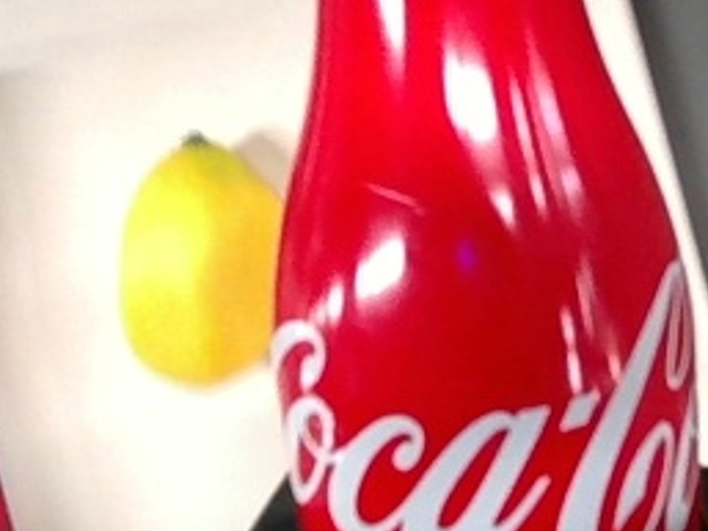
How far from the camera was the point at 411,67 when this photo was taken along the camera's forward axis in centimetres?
10.7

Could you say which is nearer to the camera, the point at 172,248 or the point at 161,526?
the point at 172,248

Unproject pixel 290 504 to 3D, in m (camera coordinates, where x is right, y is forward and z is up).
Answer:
(-0.007, 0.141, -0.030)

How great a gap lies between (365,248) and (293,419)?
0.024m

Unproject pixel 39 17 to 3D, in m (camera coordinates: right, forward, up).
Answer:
(-0.115, 0.418, 0.094)

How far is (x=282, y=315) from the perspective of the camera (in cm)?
12.4

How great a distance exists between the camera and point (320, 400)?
119 millimetres

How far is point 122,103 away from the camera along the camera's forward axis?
41.2cm

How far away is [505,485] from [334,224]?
33 millimetres

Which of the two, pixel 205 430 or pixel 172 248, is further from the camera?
pixel 205 430

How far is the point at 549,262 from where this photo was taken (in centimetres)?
10.6

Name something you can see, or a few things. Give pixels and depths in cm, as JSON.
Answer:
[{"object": "bottle", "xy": [461, 265], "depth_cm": 10.7}, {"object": "tray", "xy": [37, 28], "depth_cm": 42.0}]

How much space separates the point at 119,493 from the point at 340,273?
1.173 ft

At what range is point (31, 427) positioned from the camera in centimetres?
45.7

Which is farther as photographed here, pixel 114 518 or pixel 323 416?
pixel 114 518

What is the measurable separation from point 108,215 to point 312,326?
319 mm

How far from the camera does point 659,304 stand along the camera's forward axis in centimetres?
11.3

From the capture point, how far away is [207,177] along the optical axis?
0.357 m
